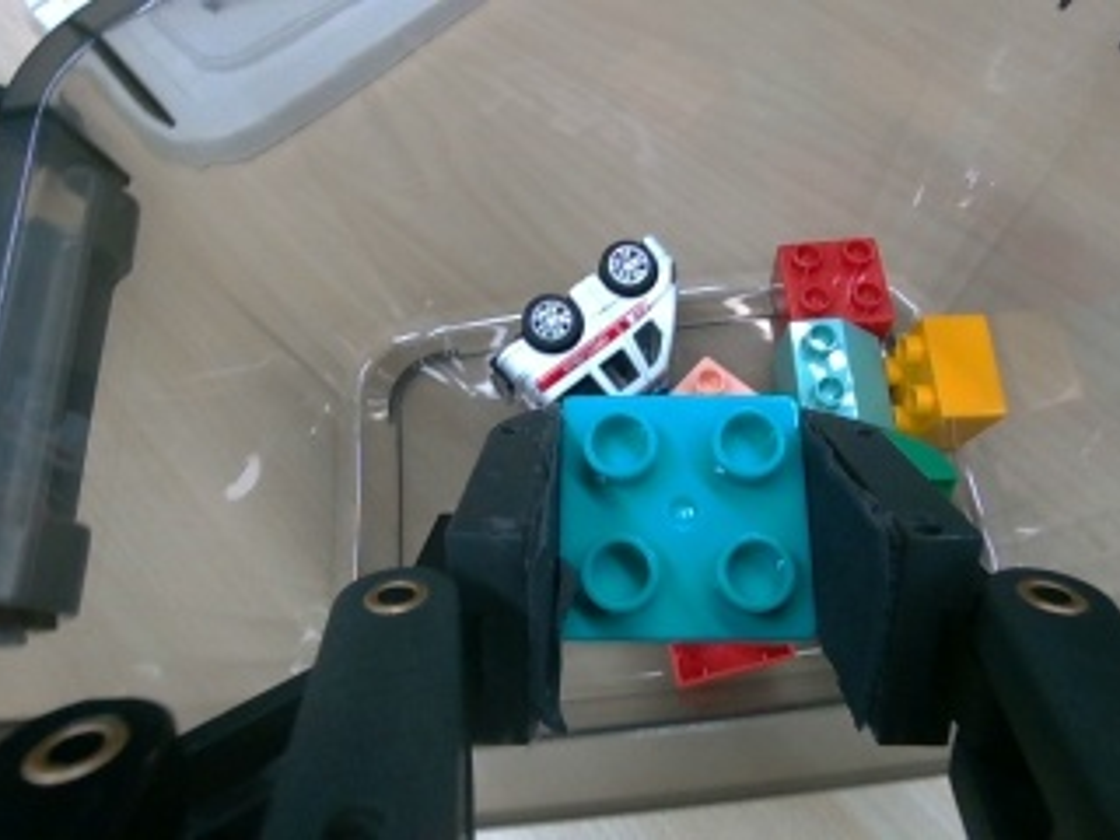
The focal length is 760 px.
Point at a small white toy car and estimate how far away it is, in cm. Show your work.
Pixel: (593, 348)
Opposite edges: (522, 329), (675, 310)
Apparent span = sqrt((675 - 522)**2 + (329 - 310)**2) = 154 px
True span ~ 4.5 cm
Distance from the camera = focal length * true span / apparent span = 760 * 4.5 / 154 = 22.2 cm
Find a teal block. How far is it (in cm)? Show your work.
Pixel: (684, 547)
Opposite edges: (687, 397), (687, 638)
Apparent span = 638 - 397 = 241 px
True span ~ 3.0 cm
Distance from the camera = focal length * true span / apparent span = 760 * 3.0 / 241 = 9.5 cm
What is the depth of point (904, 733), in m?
0.073
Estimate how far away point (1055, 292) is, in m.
0.262
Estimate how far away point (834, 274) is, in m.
0.239
